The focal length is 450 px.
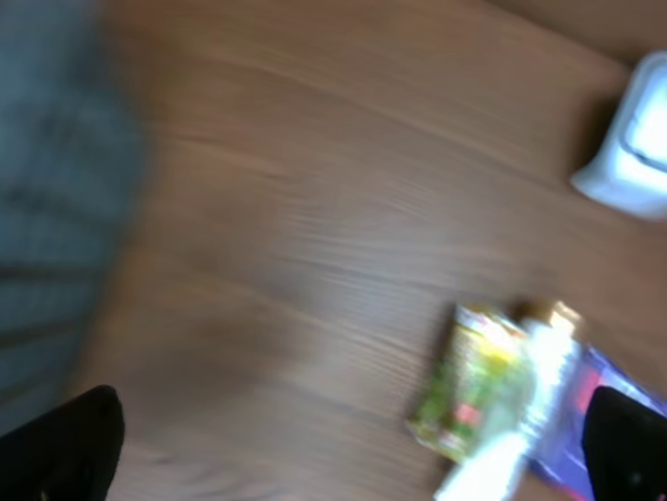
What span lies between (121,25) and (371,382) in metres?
0.422

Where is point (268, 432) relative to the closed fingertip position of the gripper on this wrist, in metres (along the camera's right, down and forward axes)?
(-0.062, 0.134, 0.324)

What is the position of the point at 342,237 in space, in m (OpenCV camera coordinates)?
(0.009, -0.013, 0.444)

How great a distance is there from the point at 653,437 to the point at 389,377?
378mm

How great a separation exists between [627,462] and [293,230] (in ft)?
1.251

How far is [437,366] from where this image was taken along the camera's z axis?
17.38 inches

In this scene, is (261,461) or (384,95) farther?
(384,95)

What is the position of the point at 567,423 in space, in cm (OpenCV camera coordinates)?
(21.3, 15.7, 40.0)

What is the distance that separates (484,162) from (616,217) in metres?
0.160

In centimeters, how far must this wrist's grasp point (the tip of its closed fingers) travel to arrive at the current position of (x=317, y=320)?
34.1

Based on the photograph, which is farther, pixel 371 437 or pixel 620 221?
pixel 620 221

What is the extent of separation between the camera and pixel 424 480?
16.93 inches

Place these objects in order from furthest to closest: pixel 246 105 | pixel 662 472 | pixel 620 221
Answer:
pixel 620 221 → pixel 246 105 → pixel 662 472

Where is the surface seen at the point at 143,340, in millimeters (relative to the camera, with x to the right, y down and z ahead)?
(-173, 82, 416)

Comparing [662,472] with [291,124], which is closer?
[662,472]

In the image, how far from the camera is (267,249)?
17.14 inches

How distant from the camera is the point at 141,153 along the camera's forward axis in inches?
16.46

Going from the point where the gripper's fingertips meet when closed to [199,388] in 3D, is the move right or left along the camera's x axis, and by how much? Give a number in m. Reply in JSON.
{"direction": "left", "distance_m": 0.125}

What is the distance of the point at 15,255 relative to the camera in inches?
14.76

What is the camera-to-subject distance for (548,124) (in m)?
0.481

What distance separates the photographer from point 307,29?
46.2 centimetres

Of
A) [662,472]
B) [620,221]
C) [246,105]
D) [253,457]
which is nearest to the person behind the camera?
[662,472]

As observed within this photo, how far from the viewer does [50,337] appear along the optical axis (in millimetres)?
384

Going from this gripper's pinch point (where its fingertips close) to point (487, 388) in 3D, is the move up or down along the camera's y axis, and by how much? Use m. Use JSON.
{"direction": "down", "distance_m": 0.092}

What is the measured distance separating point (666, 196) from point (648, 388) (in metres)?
0.203

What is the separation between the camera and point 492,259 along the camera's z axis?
45.9 cm

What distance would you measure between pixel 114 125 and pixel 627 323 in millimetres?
543
